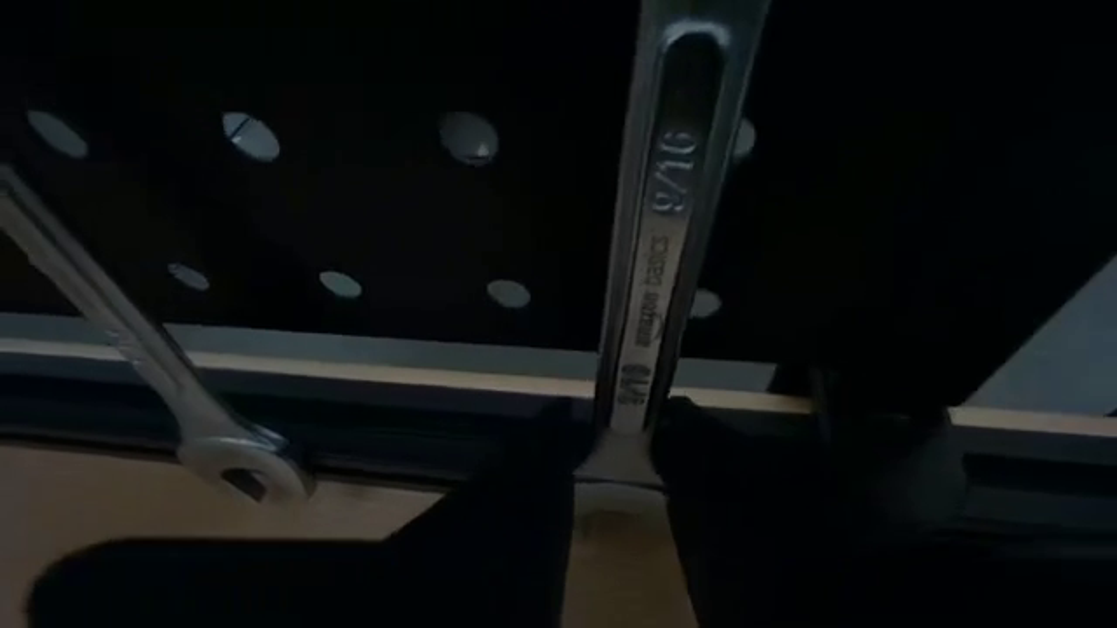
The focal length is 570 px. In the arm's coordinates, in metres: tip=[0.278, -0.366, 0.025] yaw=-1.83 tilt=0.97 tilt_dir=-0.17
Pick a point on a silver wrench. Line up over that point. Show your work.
Silver wrench: pixel (655, 245)
Spot straight below the gripper: (616, 412)
Error right in the picture: about 0.007 m
Error up in the picture: about -0.001 m
Picture right, in the arm's axes = (cos(yaw), sin(yaw)) = (cos(-1.83), sin(-1.83)) = (-0.256, -0.967)
Picture up, in the arm's axes = (-sin(yaw), cos(yaw)) = (0.967, -0.256)
Move = error right * picture right + error up * picture up = 0.007 * (-0.256, -0.967) + (-0.001) * (0.967, -0.256) = (-0.003, -0.007) m
New position = tip + move = (0.278, -0.366) + (-0.003, -0.007) = (0.275, -0.373) m
Distance to move = sqrt((-0.003)^2 + (-0.007)^2) = 0.008 m
Lined up before the move (within 0.02 m)? 0.008 < 0.02, so yes
